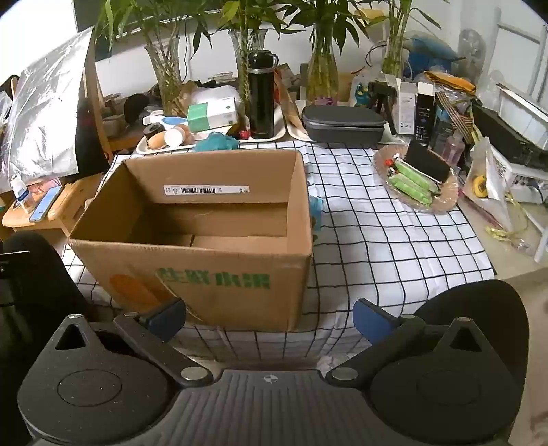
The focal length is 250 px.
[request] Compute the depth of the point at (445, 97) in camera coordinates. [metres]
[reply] 0.491 meters
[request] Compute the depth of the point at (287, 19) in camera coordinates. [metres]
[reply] 0.508 meters
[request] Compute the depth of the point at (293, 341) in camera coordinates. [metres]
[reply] 0.381 meters
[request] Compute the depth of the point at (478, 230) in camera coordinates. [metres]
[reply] 0.436 meters
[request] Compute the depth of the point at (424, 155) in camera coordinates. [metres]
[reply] 0.522 meters
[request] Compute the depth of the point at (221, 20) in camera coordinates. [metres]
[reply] 0.427 meters
